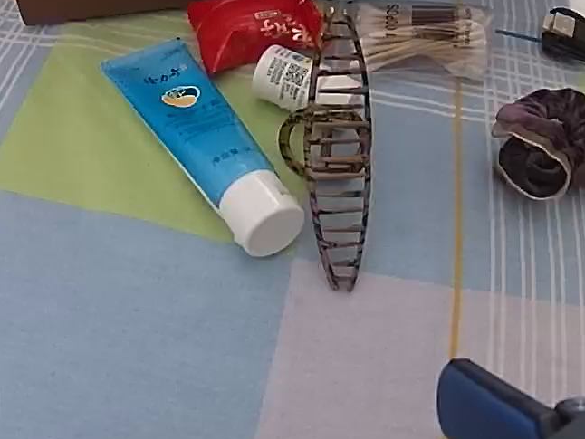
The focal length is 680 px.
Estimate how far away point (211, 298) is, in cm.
27.2
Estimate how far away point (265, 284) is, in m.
0.275
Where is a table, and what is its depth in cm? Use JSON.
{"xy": [139, 349], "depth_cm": 25.9}
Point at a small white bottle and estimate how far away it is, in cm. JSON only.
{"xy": [284, 74], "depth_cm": 31.0}
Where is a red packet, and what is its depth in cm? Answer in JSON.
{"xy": [253, 23], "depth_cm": 33.1}
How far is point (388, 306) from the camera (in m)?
0.268
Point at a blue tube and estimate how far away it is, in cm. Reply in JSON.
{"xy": [198, 141], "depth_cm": 29.0}
